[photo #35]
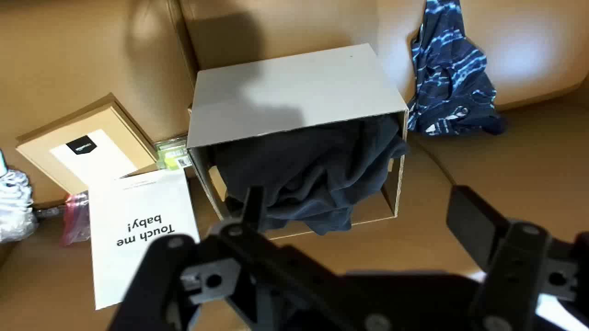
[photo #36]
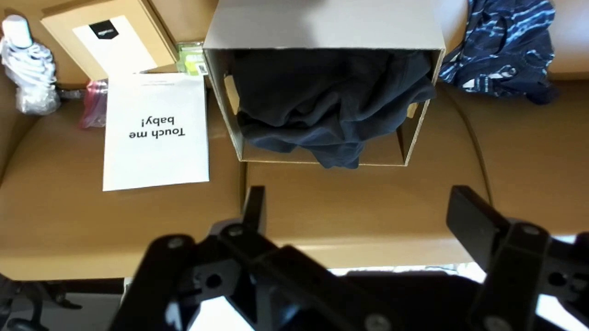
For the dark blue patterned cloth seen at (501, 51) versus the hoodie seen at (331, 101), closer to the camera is the hoodie.
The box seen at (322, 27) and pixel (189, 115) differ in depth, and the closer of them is the box seen at (322, 27).
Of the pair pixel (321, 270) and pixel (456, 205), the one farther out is pixel (456, 205).
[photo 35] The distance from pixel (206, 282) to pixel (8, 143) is 857 millimetres.
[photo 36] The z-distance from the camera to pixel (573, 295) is 114 millimetres.
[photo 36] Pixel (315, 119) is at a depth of 585 millimetres.
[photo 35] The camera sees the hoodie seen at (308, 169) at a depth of 591 millimetres.
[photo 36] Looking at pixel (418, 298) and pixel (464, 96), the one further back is pixel (464, 96).
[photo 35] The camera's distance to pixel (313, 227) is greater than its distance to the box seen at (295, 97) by 109 millimetres.
